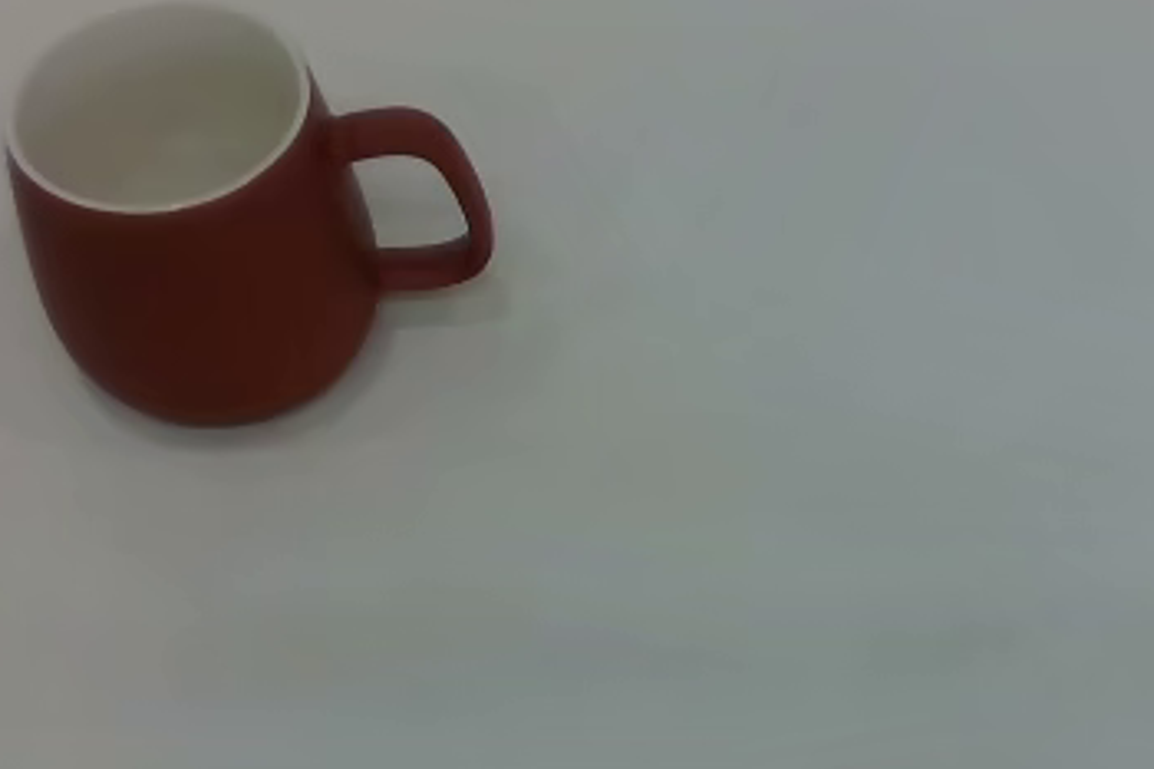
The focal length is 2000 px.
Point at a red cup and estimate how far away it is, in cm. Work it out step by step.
Position in the image: (209, 268)
Edge pixels: (93, 24), (351, 362)
Span in pixels = sqrt((351 - 93)^2 + (362 - 24)^2) = 425 px
Actual span ≈ 10.7 cm
Distance = focal length * actual span / span in pixels = 2000 * 10.7 / 425 = 50.4 cm
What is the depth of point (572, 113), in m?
0.603
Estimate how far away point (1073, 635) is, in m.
0.505
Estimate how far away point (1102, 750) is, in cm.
48.9
